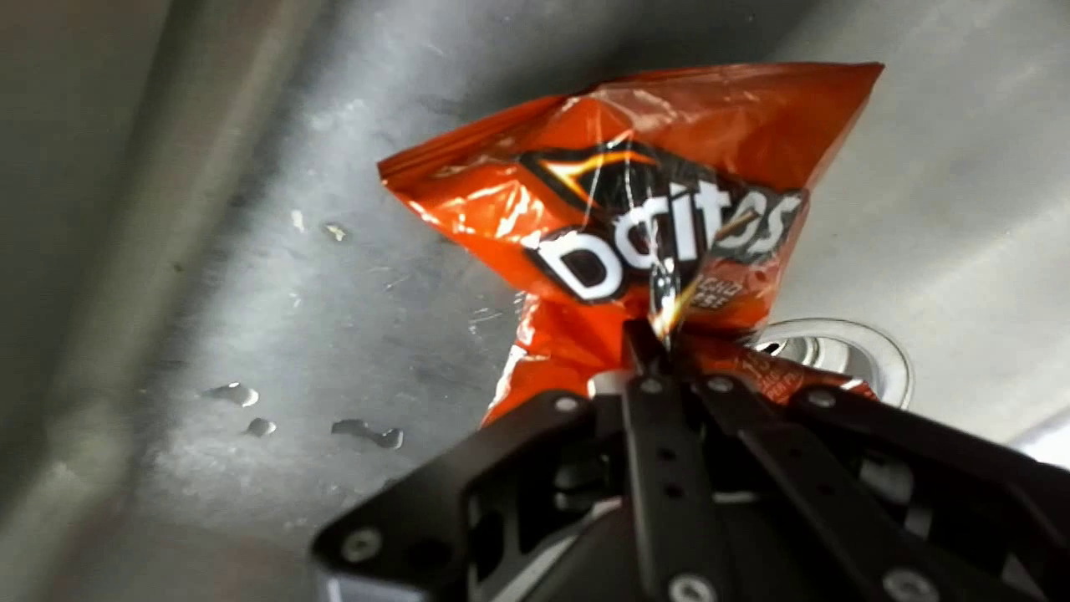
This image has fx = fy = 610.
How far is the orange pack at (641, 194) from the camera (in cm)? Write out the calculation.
Actual size ≈ 6.0 cm
Opposite edges: (625, 78), (661, 335)
Size in pixels = √((661 - 625)² + (335 - 78)²) = 260 px
Depth = focal length · actual size / size in pixels = 610 · 6.0 / 260 = 14.1 cm
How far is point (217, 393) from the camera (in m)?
0.259
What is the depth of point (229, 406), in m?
0.264
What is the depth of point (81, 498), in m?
0.258
